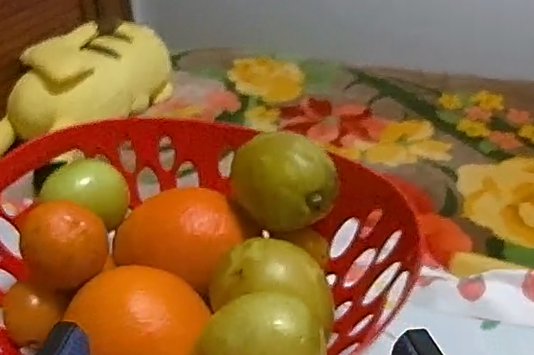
(1) To bring the big orange at column 139, row 341 to the green fruit at column 283, row 179, is the motion to the right or to the left in the image?
(A) right
(B) left
Solution: (A) right
(2) Robot gripper fingers open to 7 cm: is the green fruit at column 283, row 179 narrow enough to fit between them?
(A) No
(B) Yes
Solution: (B) Yes
(3) Relative to the photo, should the big orange at column 139, row 341 be pushed down or up so it arrives at the green fruit at column 283, row 179?
(A) down
(B) up
Solution: (B) up
